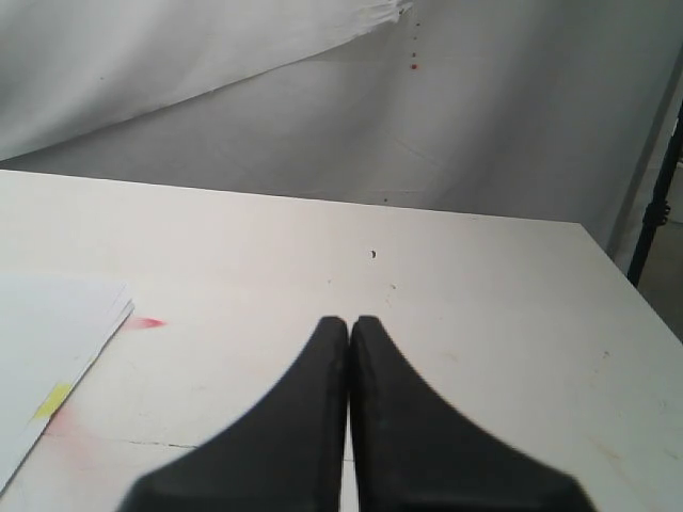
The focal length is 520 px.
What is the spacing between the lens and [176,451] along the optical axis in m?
0.33

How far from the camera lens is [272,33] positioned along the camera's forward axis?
0.84 m

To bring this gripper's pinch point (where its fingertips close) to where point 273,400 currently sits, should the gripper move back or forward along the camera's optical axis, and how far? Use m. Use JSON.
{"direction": "back", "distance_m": 0.040}

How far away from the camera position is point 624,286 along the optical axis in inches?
22.30

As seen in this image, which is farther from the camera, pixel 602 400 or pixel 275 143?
pixel 275 143

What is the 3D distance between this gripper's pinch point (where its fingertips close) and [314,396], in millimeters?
41

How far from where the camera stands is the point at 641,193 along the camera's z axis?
97.7 cm

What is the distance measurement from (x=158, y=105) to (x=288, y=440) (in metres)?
0.91

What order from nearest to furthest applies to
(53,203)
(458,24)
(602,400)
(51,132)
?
(602,400), (53,203), (458,24), (51,132)

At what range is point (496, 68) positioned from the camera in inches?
34.31

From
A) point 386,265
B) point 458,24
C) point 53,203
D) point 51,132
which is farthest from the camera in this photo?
point 51,132

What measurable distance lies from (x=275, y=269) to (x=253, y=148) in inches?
17.67

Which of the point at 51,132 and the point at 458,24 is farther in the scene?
the point at 51,132

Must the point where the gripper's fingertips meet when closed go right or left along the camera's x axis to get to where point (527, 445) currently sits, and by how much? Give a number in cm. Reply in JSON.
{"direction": "right", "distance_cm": 12.5}

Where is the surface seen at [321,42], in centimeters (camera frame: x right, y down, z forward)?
(-3.1, -30.7, 84.5)

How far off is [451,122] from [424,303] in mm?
494

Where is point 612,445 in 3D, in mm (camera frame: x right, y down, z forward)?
(186, 146, 365)

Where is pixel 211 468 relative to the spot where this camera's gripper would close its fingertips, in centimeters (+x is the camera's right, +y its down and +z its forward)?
(-1.6, -0.8, -6.1)

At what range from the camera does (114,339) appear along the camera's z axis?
0.41 m

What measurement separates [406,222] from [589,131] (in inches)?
18.40

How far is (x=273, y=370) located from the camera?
40.0 cm

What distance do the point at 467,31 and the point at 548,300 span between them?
50.3 cm

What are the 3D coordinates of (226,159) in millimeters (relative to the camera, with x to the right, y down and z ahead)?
(-204, -133, 940)

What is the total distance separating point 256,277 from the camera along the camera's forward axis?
514 millimetres

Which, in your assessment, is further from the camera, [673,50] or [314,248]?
[673,50]

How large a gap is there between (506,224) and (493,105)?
30.1 cm

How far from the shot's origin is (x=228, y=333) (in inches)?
17.10
